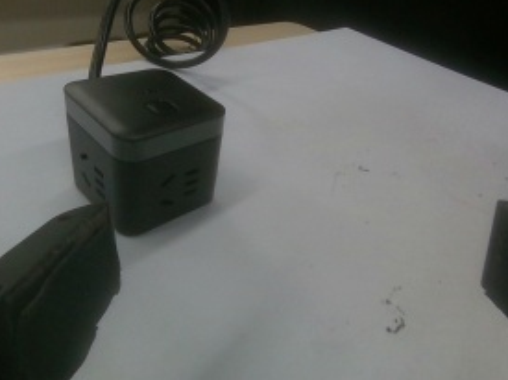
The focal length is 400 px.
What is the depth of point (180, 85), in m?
0.206
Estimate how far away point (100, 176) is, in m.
0.187
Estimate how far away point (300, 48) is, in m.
0.477
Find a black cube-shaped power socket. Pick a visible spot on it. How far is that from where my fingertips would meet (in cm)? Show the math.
Where the fingertips would meet: at (294, 218), depth ~ 11.4 cm
Black cube-shaped power socket: at (145, 122), depth ~ 17.3 cm
Ahead = object depth - fingertip depth = 17.3 - 11.4 = 5.9 cm
Right of the fingertips ~ -6.0 cm
Down from the fingertips ~ -3.8 cm
Total distance = sqrt(ahead**2 + right**2 + down**2) = sqrt(5.9**2 + (-6.0)**2 + (-3.8)**2) = 9.2 cm
